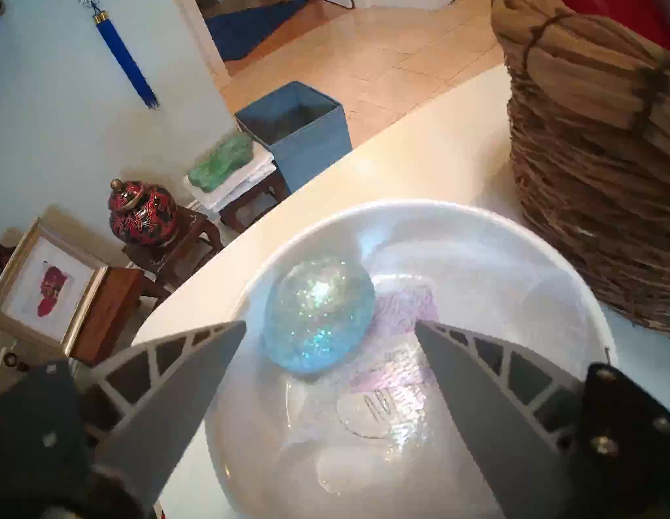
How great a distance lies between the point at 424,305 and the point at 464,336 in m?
0.051

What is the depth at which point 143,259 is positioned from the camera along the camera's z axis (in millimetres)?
1019

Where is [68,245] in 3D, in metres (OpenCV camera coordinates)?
(-0.791, -0.034, 0.837)

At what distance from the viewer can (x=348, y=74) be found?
1.939m

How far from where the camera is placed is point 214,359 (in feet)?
0.329

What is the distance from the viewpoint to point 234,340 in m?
0.112

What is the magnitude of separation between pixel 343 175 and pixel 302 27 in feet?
10.782

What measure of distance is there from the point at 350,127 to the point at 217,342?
1.651 metres

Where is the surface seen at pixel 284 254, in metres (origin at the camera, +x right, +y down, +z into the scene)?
(-0.021, -0.001, 0.134)

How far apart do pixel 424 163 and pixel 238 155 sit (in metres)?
0.953

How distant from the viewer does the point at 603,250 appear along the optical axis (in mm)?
115

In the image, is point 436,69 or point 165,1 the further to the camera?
point 436,69

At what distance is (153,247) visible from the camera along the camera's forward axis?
97.0 centimetres

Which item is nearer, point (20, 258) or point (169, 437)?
point (169, 437)

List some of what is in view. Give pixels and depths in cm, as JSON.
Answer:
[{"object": "blue glitter egg", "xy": [319, 314], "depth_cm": 12.1}]

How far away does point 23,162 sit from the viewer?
0.751 metres

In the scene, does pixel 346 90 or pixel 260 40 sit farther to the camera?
pixel 260 40

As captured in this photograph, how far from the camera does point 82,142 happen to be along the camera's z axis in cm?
87.4
